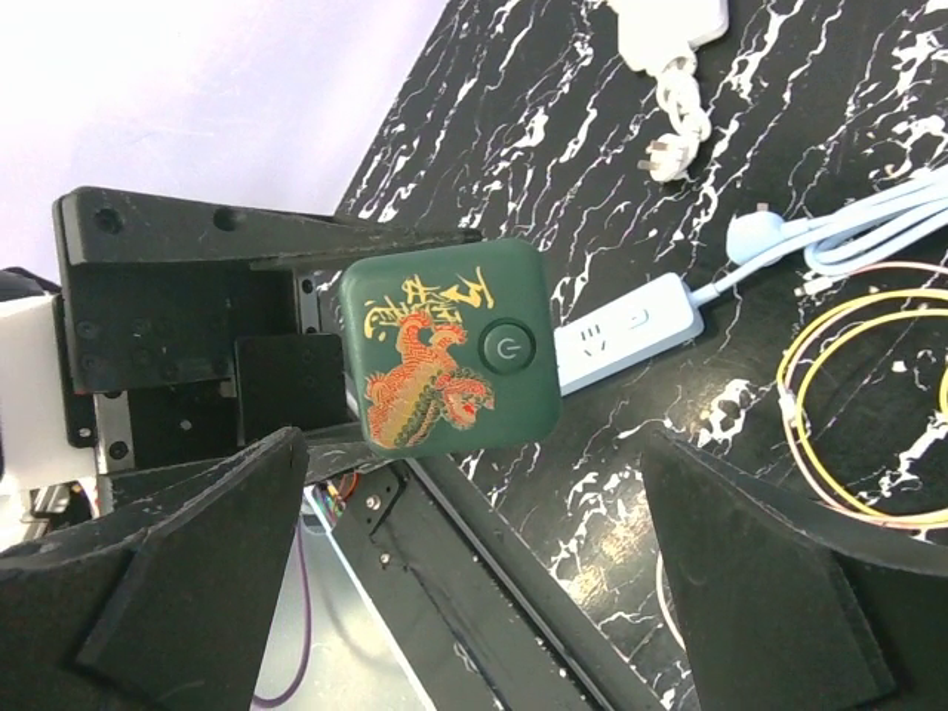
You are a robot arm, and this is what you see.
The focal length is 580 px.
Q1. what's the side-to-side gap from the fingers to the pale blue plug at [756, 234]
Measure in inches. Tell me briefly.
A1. Estimate: 7.1 inches to the right.

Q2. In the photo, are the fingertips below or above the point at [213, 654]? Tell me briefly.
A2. In the photo, the fingertips are above the point at [213, 654].

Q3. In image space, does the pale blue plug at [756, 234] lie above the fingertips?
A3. Yes.

